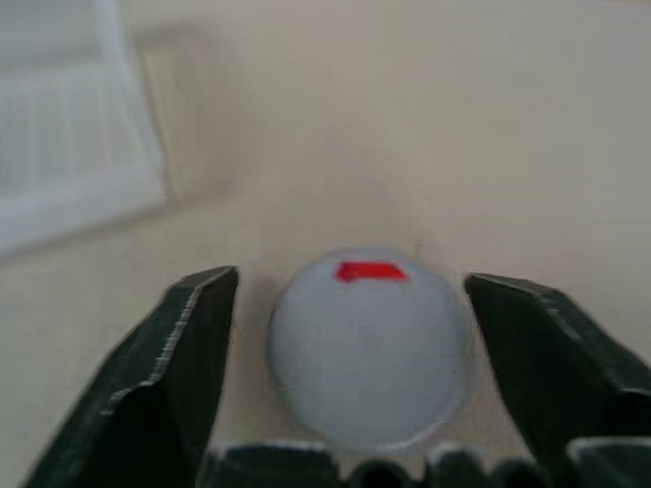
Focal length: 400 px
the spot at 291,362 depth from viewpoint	0.093 m.
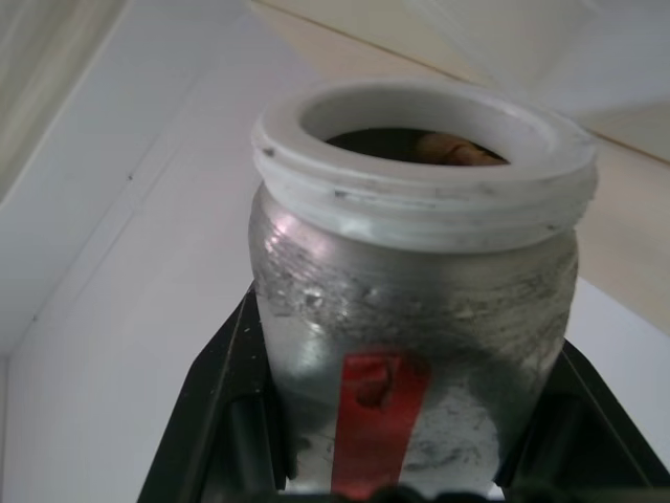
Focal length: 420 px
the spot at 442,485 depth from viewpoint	0.063 m.
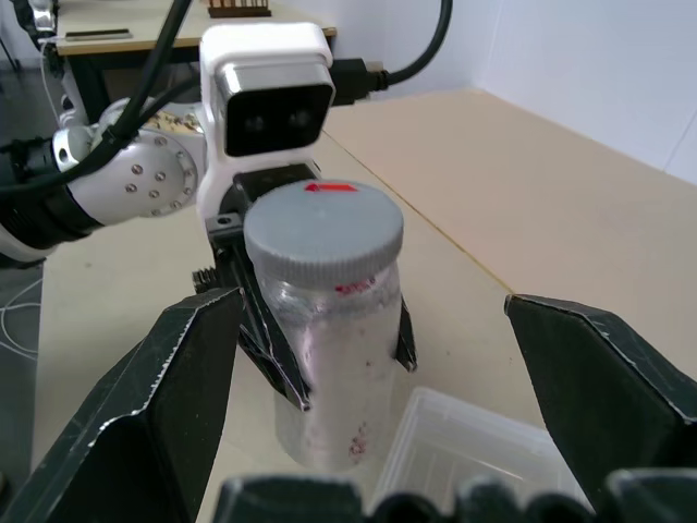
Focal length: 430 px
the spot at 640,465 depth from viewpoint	0.063 m.
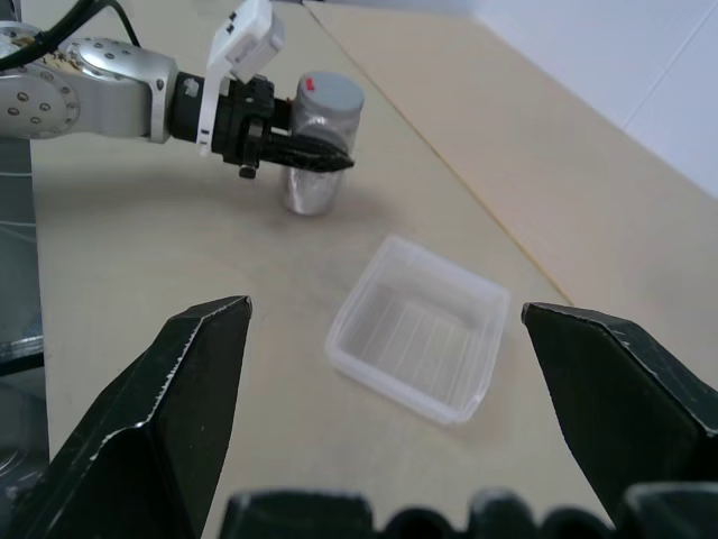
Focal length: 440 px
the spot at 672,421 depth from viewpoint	0.060 m.
